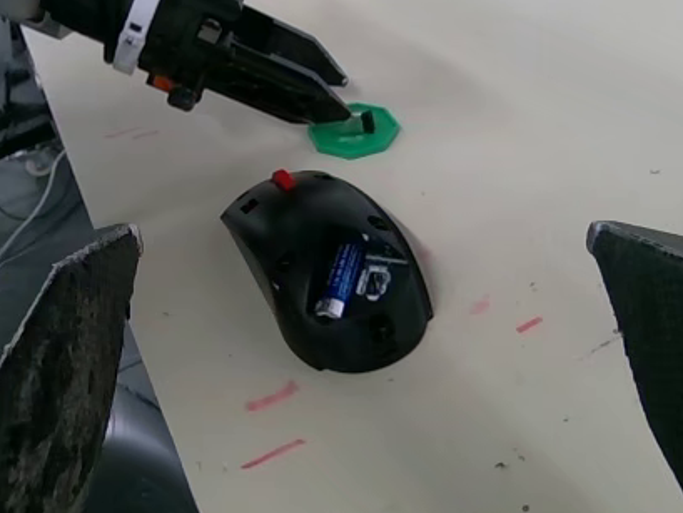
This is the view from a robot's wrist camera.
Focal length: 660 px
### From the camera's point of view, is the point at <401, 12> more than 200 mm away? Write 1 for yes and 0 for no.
1

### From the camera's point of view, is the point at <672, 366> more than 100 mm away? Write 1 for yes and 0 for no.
0

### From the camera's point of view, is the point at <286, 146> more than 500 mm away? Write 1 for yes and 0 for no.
0

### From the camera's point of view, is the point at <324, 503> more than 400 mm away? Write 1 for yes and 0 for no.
0

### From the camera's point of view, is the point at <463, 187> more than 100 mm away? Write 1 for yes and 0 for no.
1

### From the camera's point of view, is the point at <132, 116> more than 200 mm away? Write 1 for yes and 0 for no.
1

